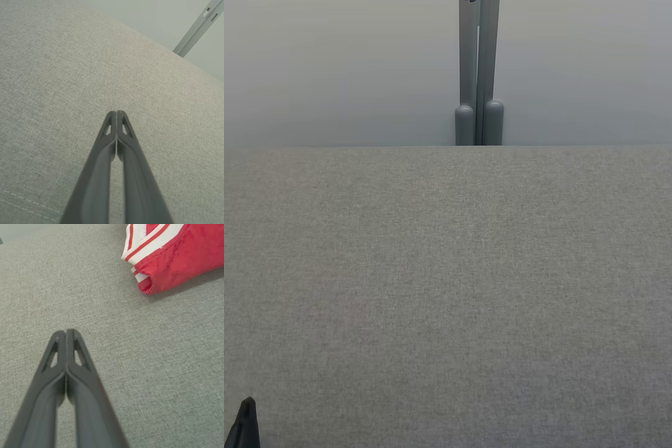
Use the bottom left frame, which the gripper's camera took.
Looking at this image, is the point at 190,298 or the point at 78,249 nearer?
the point at 190,298

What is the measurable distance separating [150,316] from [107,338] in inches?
1.69

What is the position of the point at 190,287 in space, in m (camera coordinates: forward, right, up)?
(0.236, 0.073, 0.046)

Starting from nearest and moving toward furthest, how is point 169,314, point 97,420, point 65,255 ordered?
1. point 97,420
2. point 169,314
3. point 65,255

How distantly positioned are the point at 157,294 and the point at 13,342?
0.147 meters

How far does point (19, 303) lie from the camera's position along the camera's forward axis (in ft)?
0.840

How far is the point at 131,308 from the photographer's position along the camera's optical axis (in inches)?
8.98

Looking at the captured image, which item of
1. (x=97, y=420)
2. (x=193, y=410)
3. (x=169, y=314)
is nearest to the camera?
(x=97, y=420)

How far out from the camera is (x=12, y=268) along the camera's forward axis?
0.314 metres

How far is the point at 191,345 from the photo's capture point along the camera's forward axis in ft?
0.652

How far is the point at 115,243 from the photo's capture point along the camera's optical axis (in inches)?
12.20

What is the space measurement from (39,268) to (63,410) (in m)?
0.204

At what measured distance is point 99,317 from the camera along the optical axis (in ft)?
0.739

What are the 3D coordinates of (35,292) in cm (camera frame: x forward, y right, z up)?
(26.3, -8.8, 5.1)

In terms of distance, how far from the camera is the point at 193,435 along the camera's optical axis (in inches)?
6.37

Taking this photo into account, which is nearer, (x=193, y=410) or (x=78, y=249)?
(x=193, y=410)

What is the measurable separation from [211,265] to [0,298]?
0.743 feet

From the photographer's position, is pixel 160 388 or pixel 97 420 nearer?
pixel 97 420

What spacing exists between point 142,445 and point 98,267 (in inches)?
7.66

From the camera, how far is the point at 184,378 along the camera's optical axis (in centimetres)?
18.3

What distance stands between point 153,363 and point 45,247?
9.99 inches

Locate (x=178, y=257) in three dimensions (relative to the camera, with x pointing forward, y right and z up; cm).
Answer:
(21.8, 5.8, 7.0)

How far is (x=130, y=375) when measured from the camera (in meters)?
0.188
